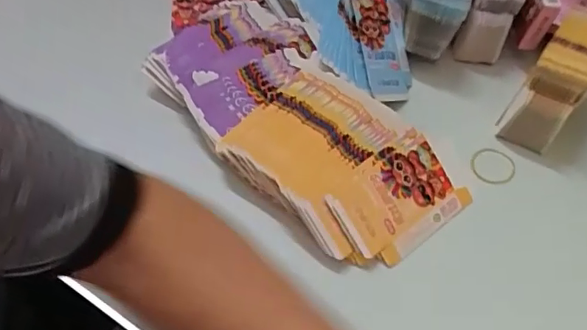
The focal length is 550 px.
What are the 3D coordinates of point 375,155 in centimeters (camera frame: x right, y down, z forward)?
(7.5, -0.9, 50.2)

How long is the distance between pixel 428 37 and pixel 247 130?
0.724 feet

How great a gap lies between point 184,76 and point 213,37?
0.204ft

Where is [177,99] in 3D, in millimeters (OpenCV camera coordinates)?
(-120, -67, 568)

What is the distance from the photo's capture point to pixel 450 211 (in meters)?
0.52

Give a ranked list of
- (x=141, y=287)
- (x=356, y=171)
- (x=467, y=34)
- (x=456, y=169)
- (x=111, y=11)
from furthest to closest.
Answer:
(x=111, y=11), (x=467, y=34), (x=456, y=169), (x=356, y=171), (x=141, y=287)

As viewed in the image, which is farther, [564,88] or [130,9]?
[130,9]

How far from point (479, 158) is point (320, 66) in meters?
0.19

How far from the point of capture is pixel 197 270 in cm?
30.0

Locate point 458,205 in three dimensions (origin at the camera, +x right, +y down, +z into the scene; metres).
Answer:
(0.158, 0.039, 0.529)

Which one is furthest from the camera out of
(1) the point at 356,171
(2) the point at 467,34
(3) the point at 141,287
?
(2) the point at 467,34

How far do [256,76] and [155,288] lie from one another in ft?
0.97

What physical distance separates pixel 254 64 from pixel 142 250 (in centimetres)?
29.8

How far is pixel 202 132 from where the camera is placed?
1.770ft

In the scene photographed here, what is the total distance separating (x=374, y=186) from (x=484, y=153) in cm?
15.1

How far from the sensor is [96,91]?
0.71 m

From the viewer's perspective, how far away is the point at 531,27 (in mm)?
606

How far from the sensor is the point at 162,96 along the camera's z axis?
58.1 cm

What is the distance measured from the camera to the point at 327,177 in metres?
0.49

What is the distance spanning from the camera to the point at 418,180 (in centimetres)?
51.3

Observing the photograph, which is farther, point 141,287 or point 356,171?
point 356,171

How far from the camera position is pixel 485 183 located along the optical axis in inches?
21.53

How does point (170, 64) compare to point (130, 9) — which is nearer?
point (170, 64)
